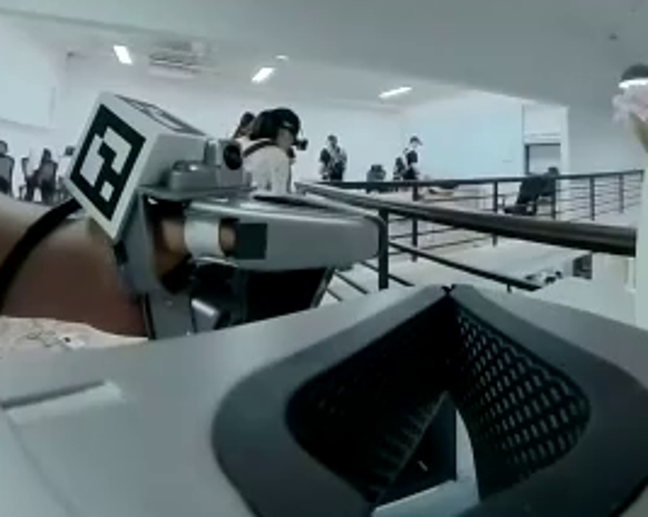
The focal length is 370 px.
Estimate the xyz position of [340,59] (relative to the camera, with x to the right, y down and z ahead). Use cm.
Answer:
(7.3, -185.0, 320.8)

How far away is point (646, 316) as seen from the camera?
0.974ft

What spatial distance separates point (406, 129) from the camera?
5.650 meters

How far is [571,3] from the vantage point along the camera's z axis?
3.026m

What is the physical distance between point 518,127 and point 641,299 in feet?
18.143

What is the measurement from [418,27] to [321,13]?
1.075 m

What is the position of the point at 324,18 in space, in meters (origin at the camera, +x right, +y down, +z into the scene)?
(-0.128, -2.153, 2.975)

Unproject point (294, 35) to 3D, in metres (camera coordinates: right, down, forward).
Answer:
(-0.378, -1.945, 3.001)

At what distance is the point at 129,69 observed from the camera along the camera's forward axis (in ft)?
21.180

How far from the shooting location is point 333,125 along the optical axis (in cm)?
601.8

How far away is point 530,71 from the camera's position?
379.2 cm

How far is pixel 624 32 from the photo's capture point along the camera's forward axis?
10.785 feet

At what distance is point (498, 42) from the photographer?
3.476m

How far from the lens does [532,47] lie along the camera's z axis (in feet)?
11.808
